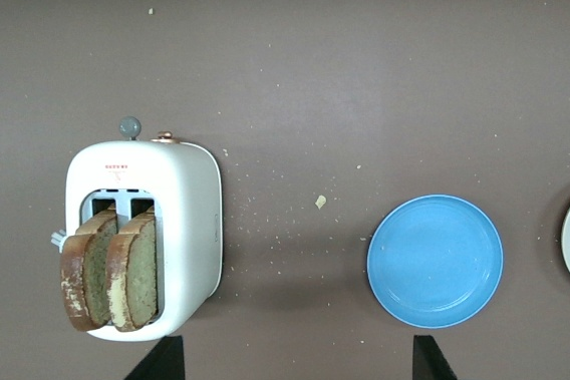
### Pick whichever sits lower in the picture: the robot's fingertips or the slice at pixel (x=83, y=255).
the robot's fingertips

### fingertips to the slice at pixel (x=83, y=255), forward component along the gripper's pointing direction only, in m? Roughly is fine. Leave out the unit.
0.19

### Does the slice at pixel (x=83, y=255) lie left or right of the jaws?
left

